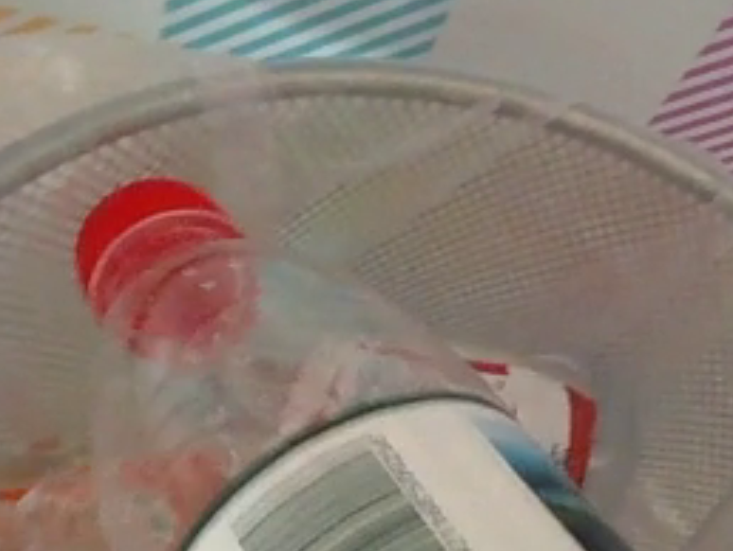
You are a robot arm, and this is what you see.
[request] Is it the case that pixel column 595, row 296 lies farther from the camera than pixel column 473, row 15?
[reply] No
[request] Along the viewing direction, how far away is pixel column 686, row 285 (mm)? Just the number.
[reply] 272
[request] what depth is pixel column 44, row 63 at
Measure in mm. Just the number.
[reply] 219
